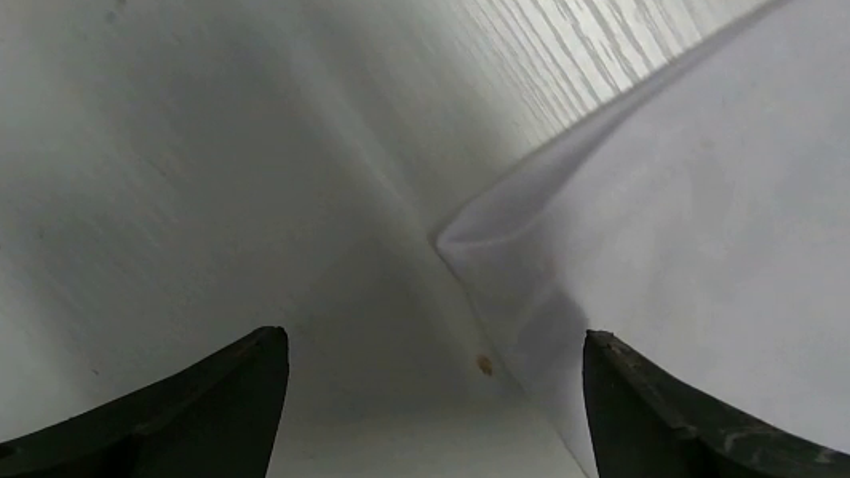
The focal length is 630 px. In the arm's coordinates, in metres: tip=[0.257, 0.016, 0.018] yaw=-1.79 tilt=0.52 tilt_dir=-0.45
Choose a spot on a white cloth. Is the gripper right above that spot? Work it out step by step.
White cloth: at (762, 215)
Where the gripper would land: (428, 324)
Error right in the image ≈ 0.082 m
Error up in the image ≈ 0.027 m
Image right, in the arm's axes = (cos(yaw), sin(yaw)) = (cos(-1.79), sin(-1.79)) = (-0.217, -0.976)
Image up, in the arm's axes = (-sin(yaw), cos(yaw)) = (0.976, -0.217)
Move = error right · image right + error up · image up = 0.082 · (-0.217, -0.976) + 0.027 · (0.976, -0.217) = (0.009, -0.086) m
New position = tip + move = (0.257, 0.016) + (0.009, -0.086) = (0.266, -0.070) m
Length of the move = √(0.009² + (-0.086)²) = 0.086 m
Lined up (within 0.02 m)? 0.086 ≥ 0.02, so no
